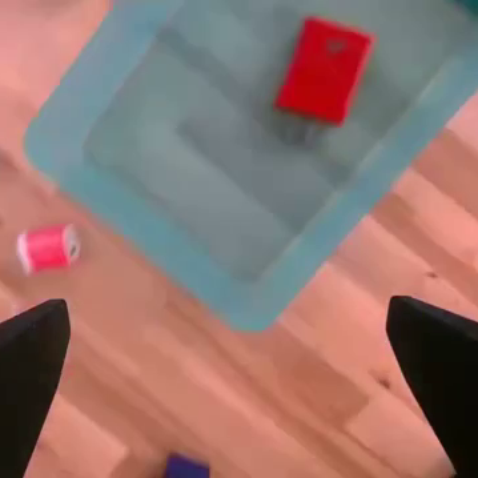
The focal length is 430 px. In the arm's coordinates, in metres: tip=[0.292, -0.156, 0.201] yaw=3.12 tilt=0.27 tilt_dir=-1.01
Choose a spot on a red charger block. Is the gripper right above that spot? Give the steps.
Red charger block: pixel (334, 47)
Where the gripper would land: (255, 225)
Gap right in the picture ≈ 0.048 m
Gap up in the picture ≈ 0.116 m
Picture right, in the arm's axes = (cos(yaw), sin(yaw)) = (cos(3.12), sin(3.12)) = (-1.000, 0.022)
Picture up, in the arm's axes = (-sin(yaw), cos(yaw)) = (-0.022, -1.000)
Move = gap right × picture right + gap up × picture up = 0.048 × (-1.000, 0.022) + 0.116 × (-0.022, -1.000) = (-0.051, -0.115) m
Goal = tip + move = (0.292, -0.156) + (-0.051, -0.115) = (0.241, -0.271) m
Length of the move = √((-0.051)² + (-0.115)²) = 0.126 m
Lined up (within 0.02 m)? 0.126 ≥ 0.02, so no
